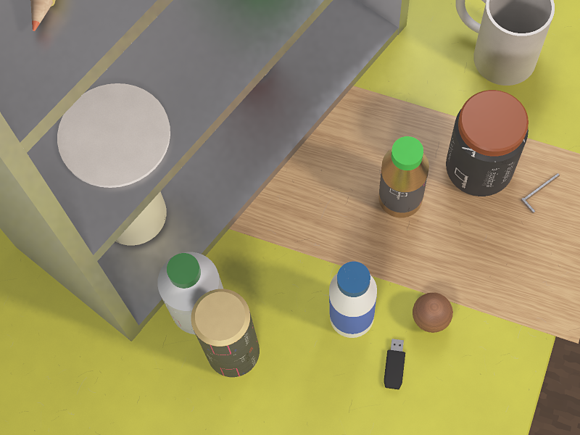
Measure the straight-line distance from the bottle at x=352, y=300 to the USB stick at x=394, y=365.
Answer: Approx. 11.6 cm.
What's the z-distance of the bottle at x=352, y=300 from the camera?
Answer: Approx. 98.0 cm.
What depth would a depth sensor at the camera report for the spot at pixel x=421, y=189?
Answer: Approx. 106.8 cm.
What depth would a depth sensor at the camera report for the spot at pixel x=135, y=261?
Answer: Approx. 110.1 cm.
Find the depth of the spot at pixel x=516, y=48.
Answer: Approx. 109.7 cm.
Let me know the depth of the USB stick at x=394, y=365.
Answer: Approx. 105.9 cm.
